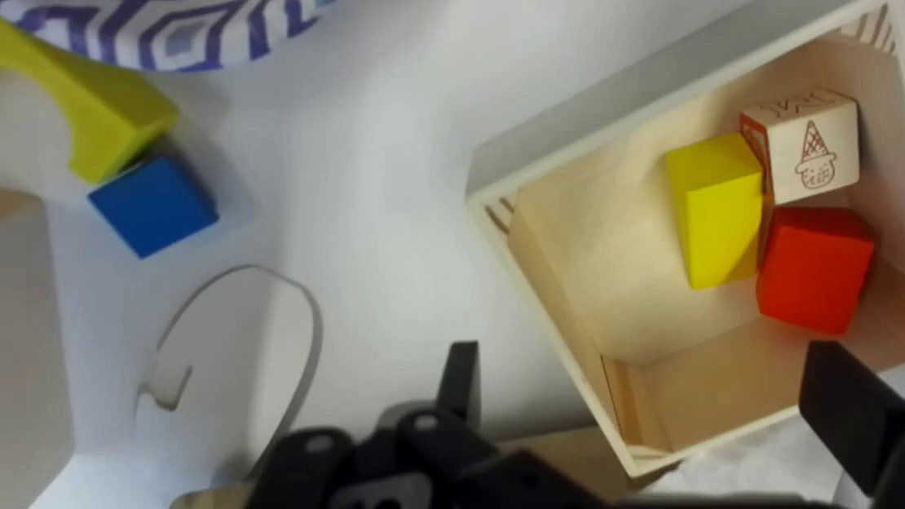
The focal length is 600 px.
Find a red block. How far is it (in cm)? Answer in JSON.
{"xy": [816, 268], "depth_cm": 22.7}
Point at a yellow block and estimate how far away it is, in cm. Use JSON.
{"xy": [722, 217], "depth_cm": 23.0}
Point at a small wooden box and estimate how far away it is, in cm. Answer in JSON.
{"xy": [637, 96], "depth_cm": 18.4}
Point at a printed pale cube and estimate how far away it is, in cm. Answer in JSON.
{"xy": [814, 151], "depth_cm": 20.7}
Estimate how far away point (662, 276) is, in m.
0.263
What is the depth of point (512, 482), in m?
0.091
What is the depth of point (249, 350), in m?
0.270
